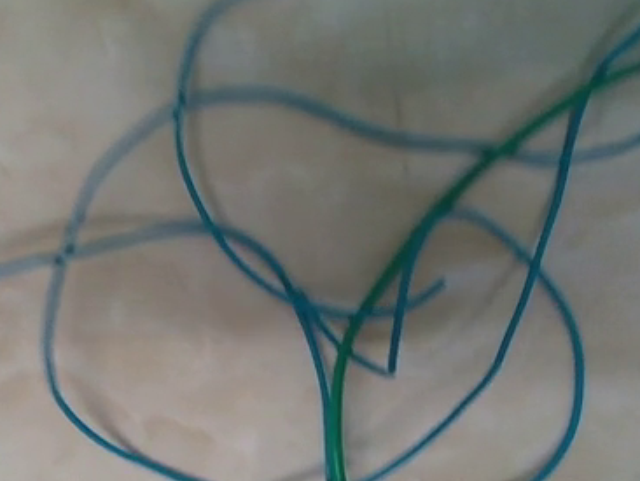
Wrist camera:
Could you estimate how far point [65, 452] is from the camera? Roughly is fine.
Roughly 7 in.
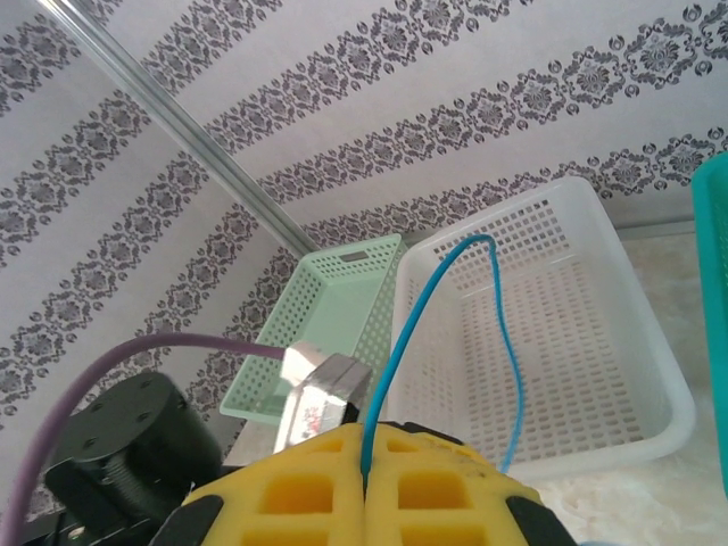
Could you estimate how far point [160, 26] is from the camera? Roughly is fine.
Roughly 26 in.
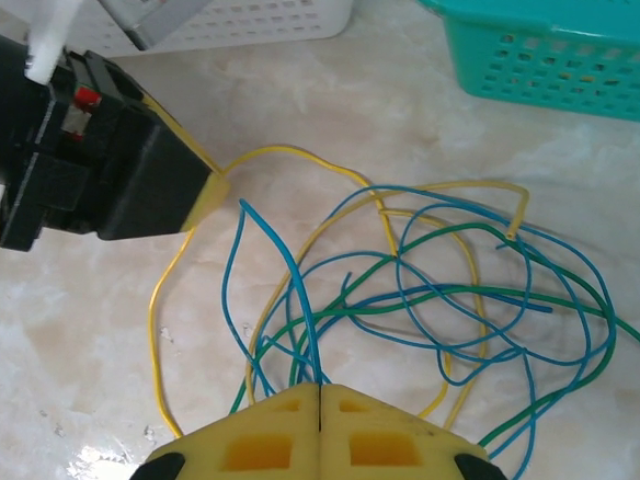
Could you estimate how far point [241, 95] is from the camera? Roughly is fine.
Roughly 11 in.
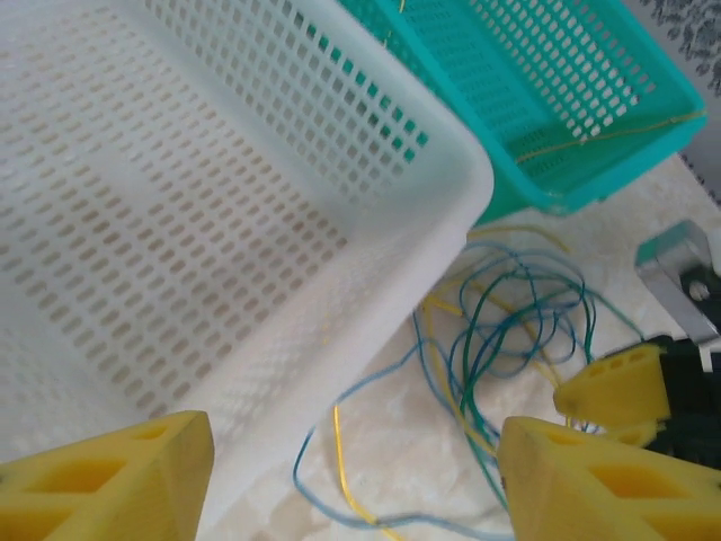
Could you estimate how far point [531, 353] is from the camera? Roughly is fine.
Roughly 13 in.
